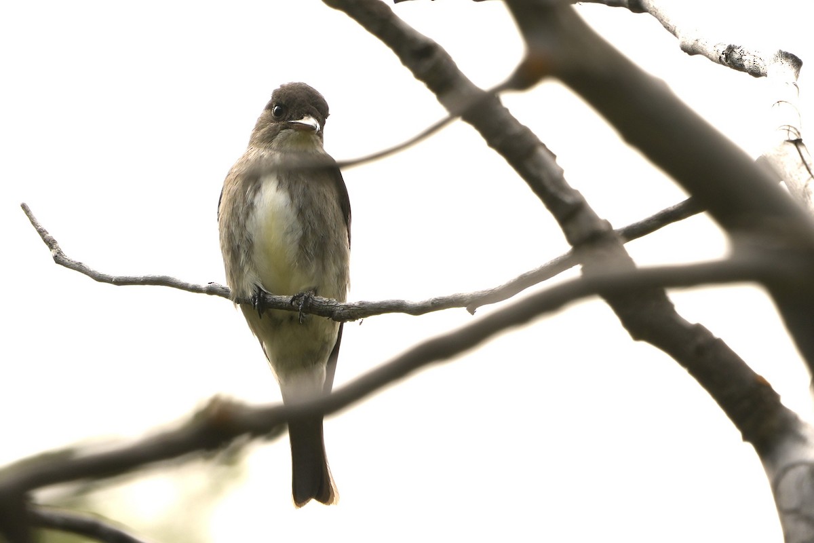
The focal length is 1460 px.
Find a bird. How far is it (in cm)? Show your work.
Location: (289, 261)
Endpoints: (280, 85), (306, 502)
Apparent size = √((306 - 280)² + (502 - 85)²) = 418 px
Physical size ≈ 19.4 cm
Distance = focal length × physical size / apparent size = 1460 × 19.4 / 418 = 67.8 cm
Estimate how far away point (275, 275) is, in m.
0.664
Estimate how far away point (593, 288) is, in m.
0.302
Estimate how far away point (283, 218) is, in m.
0.666
